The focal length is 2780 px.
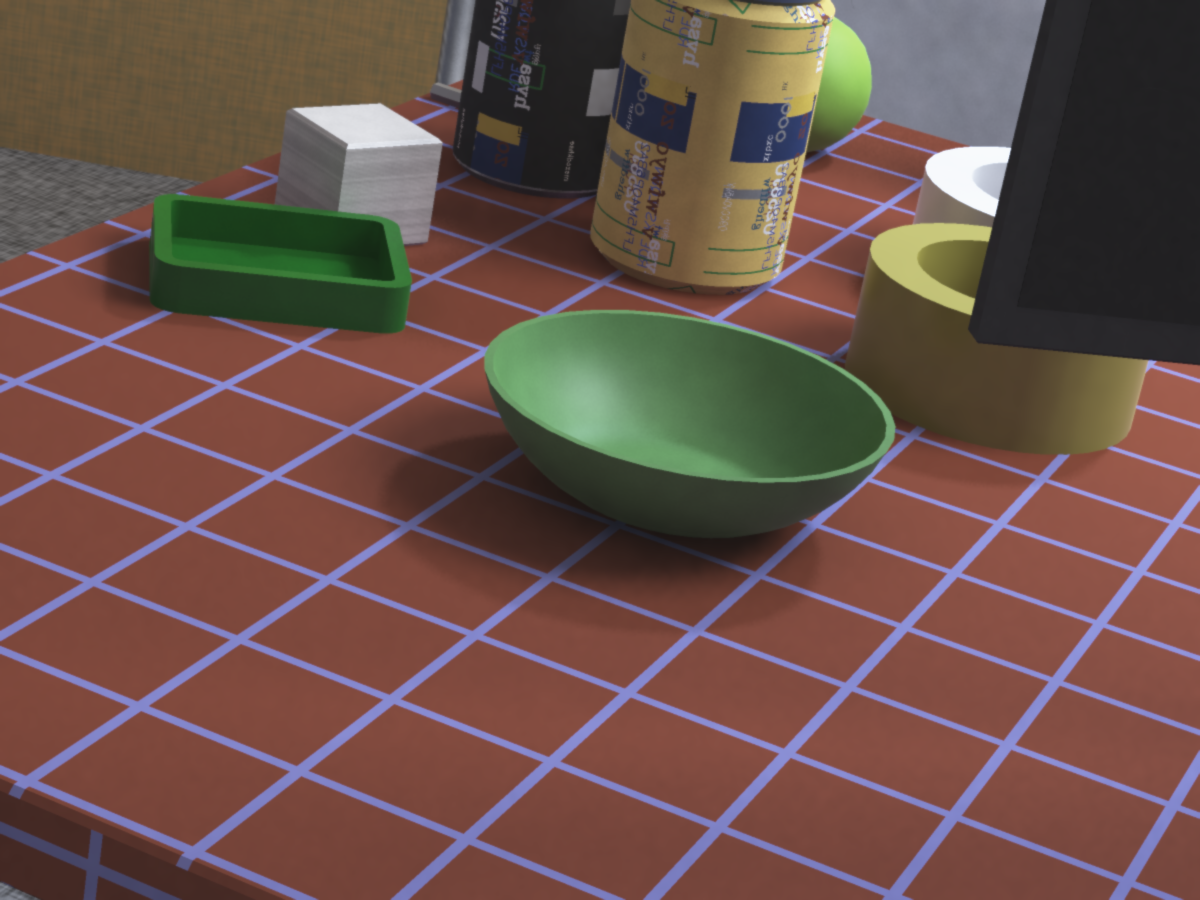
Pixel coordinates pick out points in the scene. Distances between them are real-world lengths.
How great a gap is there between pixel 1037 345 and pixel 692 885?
0.563 feet

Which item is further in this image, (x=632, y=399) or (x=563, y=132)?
(x=563, y=132)

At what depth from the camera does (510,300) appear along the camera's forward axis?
42.33 inches

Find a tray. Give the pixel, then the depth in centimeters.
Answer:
(278,264), 106.0 centimeters

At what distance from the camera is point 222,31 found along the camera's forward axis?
373.8 cm

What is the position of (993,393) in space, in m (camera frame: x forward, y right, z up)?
(1.012, 0.143, 0.021)

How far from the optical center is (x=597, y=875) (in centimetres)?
71.0

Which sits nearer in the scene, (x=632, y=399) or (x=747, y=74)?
(x=632, y=399)

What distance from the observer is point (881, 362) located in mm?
1035

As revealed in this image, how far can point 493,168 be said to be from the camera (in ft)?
3.906

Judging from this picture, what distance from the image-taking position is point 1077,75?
2.344 ft

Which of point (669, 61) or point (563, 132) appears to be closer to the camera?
point (669, 61)

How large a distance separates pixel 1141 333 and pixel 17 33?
3.189m

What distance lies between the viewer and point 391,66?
3746mm

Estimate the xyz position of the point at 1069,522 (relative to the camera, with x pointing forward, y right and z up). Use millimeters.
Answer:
(969, 164, -25)

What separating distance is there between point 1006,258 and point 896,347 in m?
0.294

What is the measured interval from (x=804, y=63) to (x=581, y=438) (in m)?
0.218

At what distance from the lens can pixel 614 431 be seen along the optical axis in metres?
0.960
